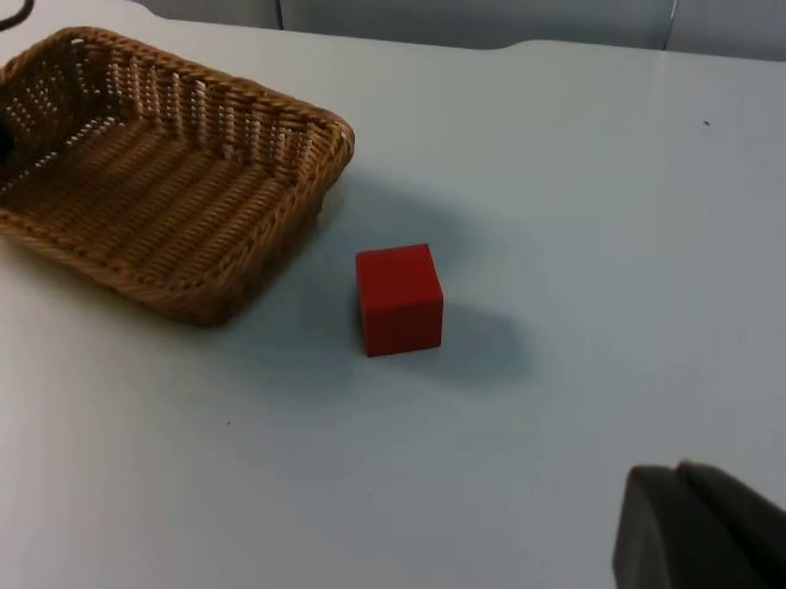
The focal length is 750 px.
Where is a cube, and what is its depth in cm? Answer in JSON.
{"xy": [399, 300], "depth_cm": 45.9}
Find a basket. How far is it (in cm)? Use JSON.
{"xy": [159, 171], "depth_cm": 61.7}
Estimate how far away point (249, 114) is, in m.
0.589
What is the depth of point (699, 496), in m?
0.106
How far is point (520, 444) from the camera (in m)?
0.446
